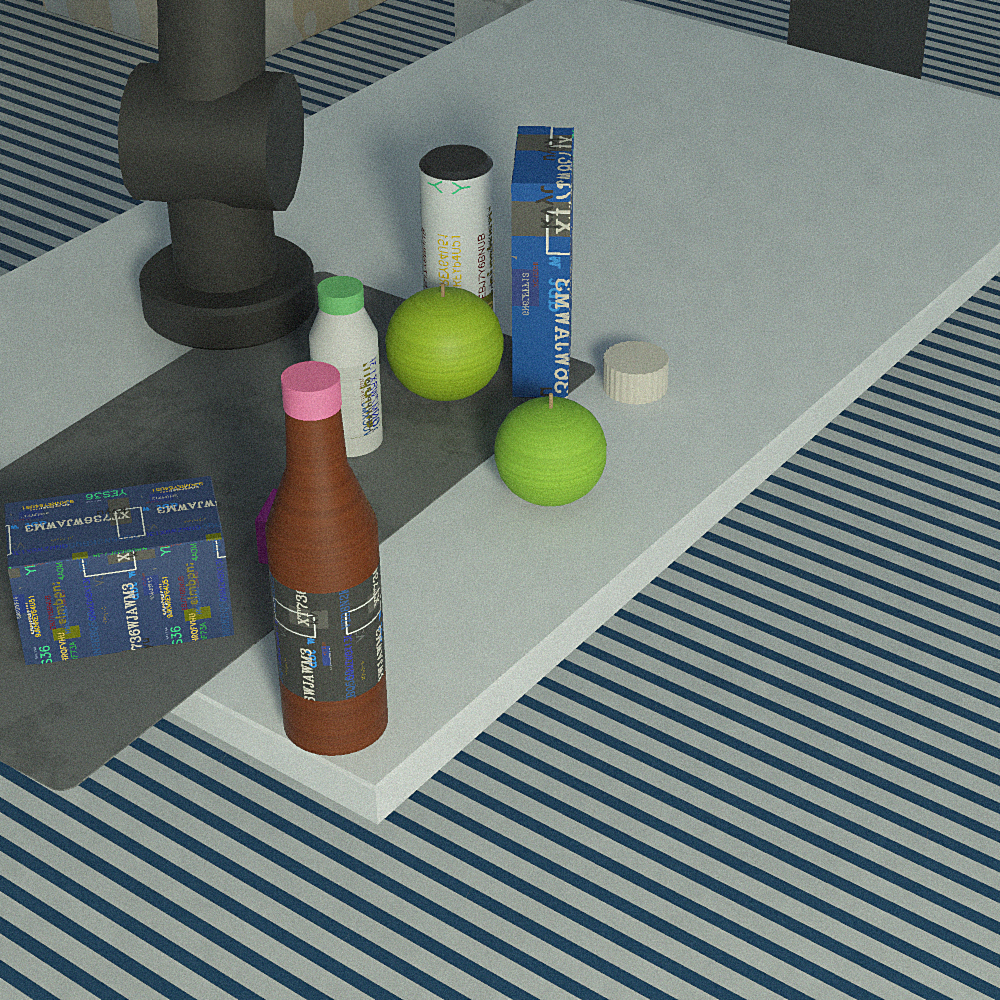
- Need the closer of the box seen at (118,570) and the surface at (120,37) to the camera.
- the box seen at (118,570)
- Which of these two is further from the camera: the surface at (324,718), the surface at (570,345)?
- the surface at (570,345)
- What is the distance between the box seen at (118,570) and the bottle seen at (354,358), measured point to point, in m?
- roughly 0.24 metres
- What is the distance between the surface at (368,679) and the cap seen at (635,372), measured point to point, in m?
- roughly 0.40 metres
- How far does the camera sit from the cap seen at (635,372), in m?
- roughly 1.43 metres
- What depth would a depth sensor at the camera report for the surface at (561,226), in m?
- roughly 1.36 metres
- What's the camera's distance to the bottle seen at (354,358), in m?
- roughly 1.34 metres
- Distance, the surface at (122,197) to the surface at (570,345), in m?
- roughly 1.74 metres
